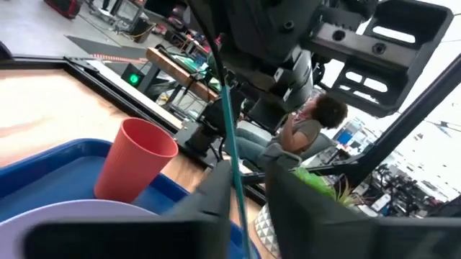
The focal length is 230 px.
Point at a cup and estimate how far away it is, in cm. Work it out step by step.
Pixel: (142, 150)
Opposite edges: (108, 154), (157, 175)
Size in the image = √((157 - 108)² + (175 - 154)²) = 53 px
Actual size ≈ 6.5 cm
Distance from the camera = focal length × actual size / size in the image = 230 × 6.5 / 53 = 28.2 cm
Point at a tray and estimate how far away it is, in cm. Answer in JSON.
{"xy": [52, 178], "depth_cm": 28.9}
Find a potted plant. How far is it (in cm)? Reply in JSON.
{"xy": [312, 177], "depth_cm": 47.4}
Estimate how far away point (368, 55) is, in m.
0.127
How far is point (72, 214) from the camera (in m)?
0.236
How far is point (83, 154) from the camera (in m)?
0.353
